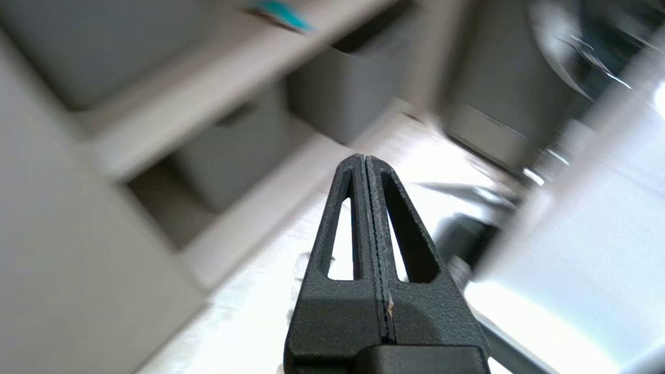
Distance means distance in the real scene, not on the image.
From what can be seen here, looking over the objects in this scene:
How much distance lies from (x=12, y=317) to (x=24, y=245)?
102 mm

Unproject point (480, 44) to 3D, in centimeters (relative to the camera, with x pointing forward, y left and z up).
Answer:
(78.8, -31.2, 30.1)

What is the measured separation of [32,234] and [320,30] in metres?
0.478

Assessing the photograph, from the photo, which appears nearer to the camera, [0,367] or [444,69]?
[0,367]

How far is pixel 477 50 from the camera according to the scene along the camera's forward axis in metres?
0.802

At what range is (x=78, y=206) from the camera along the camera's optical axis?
16.14 inches

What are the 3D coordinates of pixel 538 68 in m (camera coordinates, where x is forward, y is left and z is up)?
(0.742, -0.411, 0.237)

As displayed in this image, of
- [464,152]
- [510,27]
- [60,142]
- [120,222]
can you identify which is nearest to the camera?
[60,142]

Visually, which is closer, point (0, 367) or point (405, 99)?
point (0, 367)

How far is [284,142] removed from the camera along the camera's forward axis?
933 millimetres

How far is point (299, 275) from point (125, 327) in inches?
13.61

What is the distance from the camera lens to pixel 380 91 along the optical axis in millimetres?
1011

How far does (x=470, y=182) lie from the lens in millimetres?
984

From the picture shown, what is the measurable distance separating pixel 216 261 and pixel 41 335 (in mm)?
355

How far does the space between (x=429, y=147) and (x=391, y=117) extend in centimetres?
14.3

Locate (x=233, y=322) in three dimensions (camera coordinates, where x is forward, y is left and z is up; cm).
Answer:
(76.8, 20.3, -27.7)

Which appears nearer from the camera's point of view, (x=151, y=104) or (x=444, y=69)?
(x=151, y=104)

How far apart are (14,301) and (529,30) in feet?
2.910

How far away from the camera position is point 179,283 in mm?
664

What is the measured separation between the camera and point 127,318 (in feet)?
1.937

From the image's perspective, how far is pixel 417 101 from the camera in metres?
1.067

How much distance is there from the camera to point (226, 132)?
2.333ft

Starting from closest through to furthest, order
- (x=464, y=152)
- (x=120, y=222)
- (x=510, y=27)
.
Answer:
(x=120, y=222), (x=510, y=27), (x=464, y=152)
